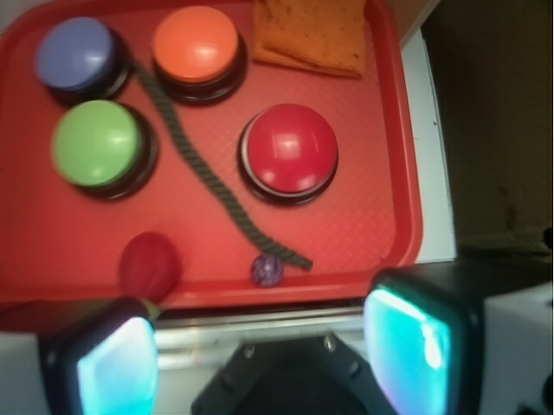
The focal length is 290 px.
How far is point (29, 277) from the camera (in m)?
0.236
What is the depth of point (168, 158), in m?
0.250
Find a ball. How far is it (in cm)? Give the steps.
Pixel: (267, 271)
Endpoints: (251, 270), (283, 270)
Span in the image = 283 − 251 = 32 px
True span ≈ 2.5 cm
Depth = focal length × true span ÷ span in the image = 290 × 2.5 ÷ 32 = 22.7 cm
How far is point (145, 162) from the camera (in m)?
0.238
